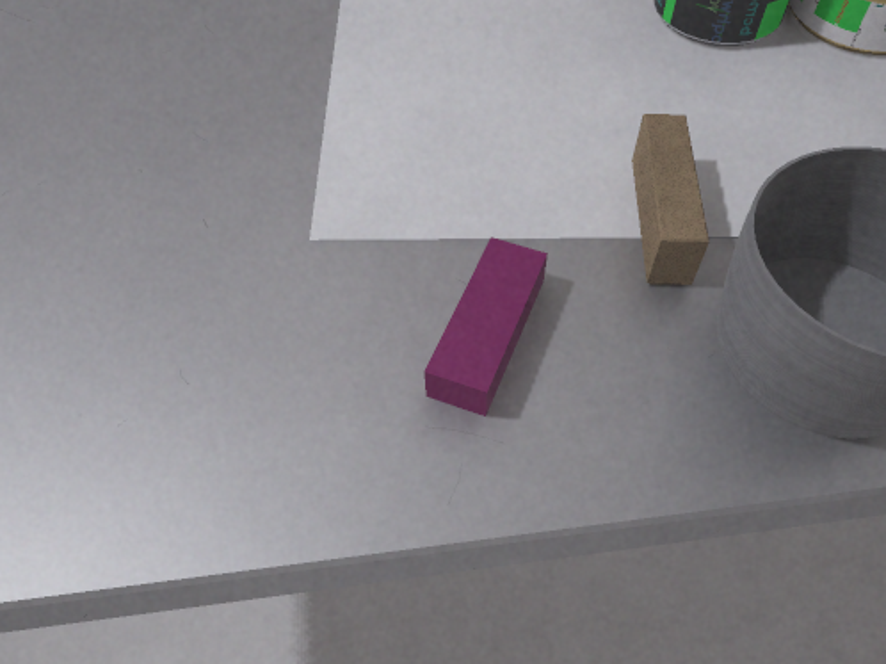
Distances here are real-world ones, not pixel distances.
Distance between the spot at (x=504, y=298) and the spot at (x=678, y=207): 3.3 in
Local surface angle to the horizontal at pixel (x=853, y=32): 90 degrees
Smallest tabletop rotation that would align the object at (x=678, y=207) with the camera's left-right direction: 87 degrees
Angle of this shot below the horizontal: 54 degrees
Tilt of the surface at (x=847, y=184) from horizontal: 87 degrees
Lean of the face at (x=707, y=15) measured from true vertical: 0 degrees
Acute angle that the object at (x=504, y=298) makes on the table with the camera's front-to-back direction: 24 degrees
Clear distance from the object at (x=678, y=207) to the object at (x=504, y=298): 1.8 in
